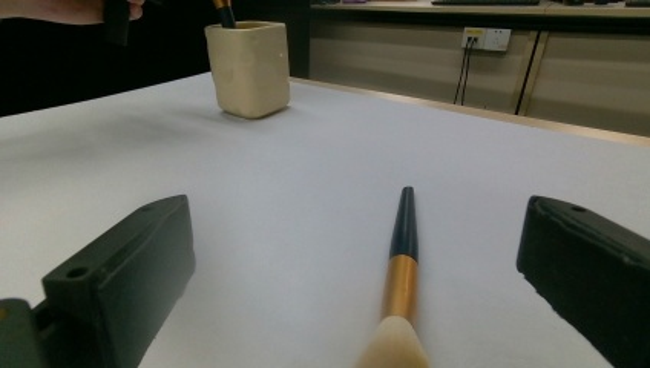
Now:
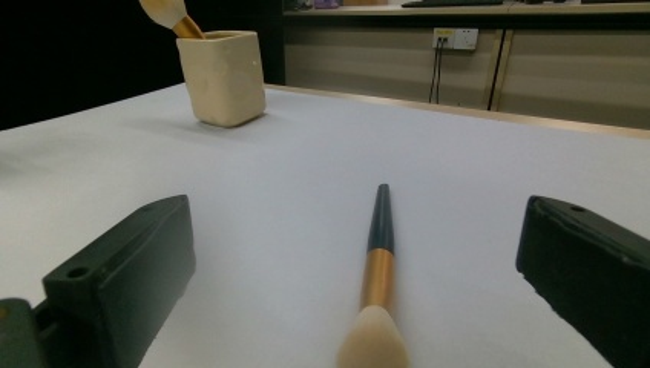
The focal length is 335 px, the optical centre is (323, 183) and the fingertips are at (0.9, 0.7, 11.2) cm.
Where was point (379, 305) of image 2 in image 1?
[402, 316]
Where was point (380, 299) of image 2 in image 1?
[403, 309]
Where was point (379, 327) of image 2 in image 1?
[402, 340]
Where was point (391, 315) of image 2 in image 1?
[413, 325]
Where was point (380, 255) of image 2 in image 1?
[403, 261]
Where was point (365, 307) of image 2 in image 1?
[387, 316]
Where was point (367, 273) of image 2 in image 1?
[389, 281]
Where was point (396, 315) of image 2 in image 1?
[417, 324]
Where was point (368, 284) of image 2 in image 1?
[390, 292]
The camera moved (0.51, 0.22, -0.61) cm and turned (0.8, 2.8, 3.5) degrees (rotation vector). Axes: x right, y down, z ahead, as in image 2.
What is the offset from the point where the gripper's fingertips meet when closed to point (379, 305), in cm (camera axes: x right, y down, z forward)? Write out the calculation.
Same point in image 1: (402, 316)
Lens distortion: small
Corrected for the turn = (402, 316) rotated by (-0.8, -2.8, -3.5) degrees = (393, 315)
Parallax in x = 393 - 379 = 14 px
Pixels from centre = 393 - 323 = 70 px
Depth = (focal length * move right - pixels from centre * move ahead) / parallax = (335 * 0.51 - 70 * (-0.61)) / 14 = (170.85 - (-42.7)) / 14 = 213.55 / 14 = 15.3 cm
Right of the camera = (x - centre x) * depth / focal length = (379 - 323) * 15.3 / 335 = 2.6 cm
Down from the camera = (y - centre y) * depth / focal length = (305 - 183) * 15.3 / 335 = 5.6 cm
Offset = (right, down, depth) - fingertips = (2.6, 5.6, 15.3) - (0.9, 0.7, 11.2) = (1.7, 4.9, 4.1) cm
Between the fingers? no
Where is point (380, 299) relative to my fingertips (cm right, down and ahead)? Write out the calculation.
Same point in image 1: (403, 309)
Lens distortion: small
Corrected for the turn = (403, 309) rotated by (-0.8, -2.8, -3.5) degrees = (394, 308)
Parallax in x = 394 - 380 = 14 px
Pixels from centre = 394 - 323 = 71 px
Depth = (focal length * move right - pixels from centre * move ahead) / parallax = (335 * 0.51 - 71 * (-0.61)) / 14 = (170.85 - (-43.31)) / 14 = 214.16 / 14 = 15.3 cm
Right of the camera = (x - centre x) * depth / focal length = (380 - 323) * 15.3 / 335 = 2.6 cm
Down from the camera = (y - centre y) * depth / focal length = (299 - 183) * 15.3 / 335 = 5.3 cm
Offset = (right, down, depth) - fingertips = (2.6, 5.3, 15.3) - (0.9, 0.7, 11.2) = (1.7, 4.6, 4.1) cm
Between the fingers? no
